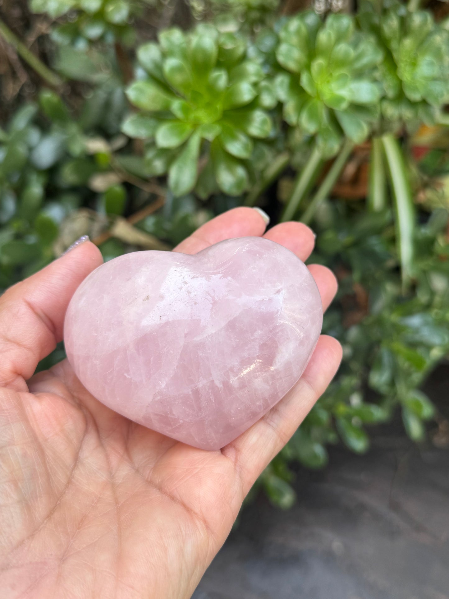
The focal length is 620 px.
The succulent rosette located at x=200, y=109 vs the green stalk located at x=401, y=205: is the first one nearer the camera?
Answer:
yes
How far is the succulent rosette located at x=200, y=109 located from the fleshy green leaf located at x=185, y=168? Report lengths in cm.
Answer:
3.8 centimetres
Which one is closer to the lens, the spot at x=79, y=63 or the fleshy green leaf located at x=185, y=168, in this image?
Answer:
the fleshy green leaf located at x=185, y=168
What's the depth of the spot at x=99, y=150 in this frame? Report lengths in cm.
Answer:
45.1 centimetres
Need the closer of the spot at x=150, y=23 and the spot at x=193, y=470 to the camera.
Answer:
the spot at x=193, y=470
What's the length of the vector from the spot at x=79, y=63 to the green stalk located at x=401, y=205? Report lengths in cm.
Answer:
25.9 centimetres
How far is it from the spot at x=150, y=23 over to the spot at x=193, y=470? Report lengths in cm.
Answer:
36.5 centimetres
